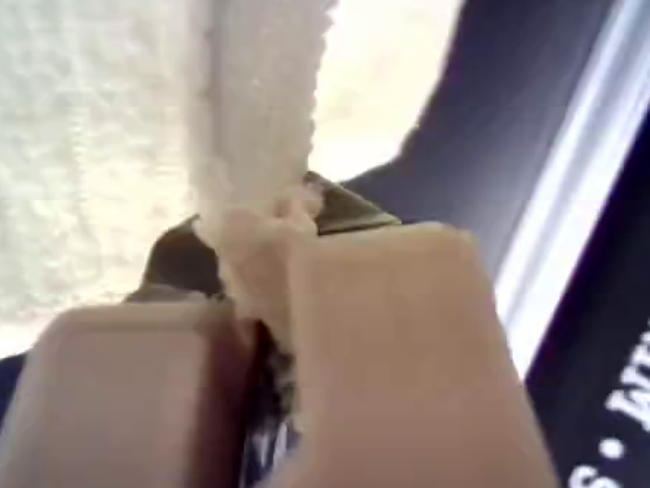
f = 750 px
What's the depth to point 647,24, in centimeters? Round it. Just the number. 30
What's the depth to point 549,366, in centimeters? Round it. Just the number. 43
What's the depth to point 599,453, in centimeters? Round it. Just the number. 42
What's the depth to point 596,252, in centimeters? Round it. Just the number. 40
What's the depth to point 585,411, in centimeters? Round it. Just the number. 42
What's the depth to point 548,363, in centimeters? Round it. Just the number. 43
